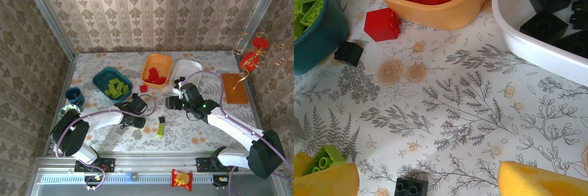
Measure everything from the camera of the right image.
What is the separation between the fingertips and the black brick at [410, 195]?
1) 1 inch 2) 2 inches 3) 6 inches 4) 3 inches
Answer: 3) 6 inches
